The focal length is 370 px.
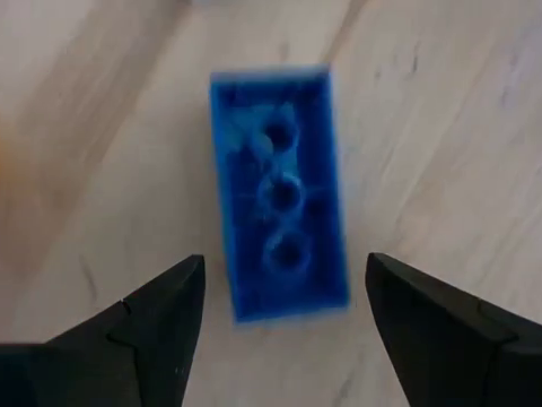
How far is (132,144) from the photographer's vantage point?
0.114 metres

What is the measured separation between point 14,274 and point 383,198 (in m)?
0.123

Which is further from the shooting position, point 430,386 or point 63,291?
point 63,291

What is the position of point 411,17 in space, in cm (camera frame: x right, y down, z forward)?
(4.9, -6.5, 12.9)

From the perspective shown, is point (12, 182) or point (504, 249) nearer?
point (12, 182)

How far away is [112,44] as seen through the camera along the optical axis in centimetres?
11.3

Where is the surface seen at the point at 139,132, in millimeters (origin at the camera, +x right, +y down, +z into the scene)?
(-42, -23, 115)

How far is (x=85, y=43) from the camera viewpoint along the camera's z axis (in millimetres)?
111

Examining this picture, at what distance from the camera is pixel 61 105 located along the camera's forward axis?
11.0cm

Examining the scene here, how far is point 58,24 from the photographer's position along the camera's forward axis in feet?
0.361

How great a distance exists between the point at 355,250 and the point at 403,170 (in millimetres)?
33

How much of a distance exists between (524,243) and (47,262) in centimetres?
16.5

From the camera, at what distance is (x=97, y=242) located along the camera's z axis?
0.370ft

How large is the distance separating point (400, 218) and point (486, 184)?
35mm

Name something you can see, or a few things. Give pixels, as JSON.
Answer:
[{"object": "blue block", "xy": [280, 187]}]

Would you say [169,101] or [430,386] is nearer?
[430,386]

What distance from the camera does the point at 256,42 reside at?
0.120 m

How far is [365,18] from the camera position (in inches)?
4.98
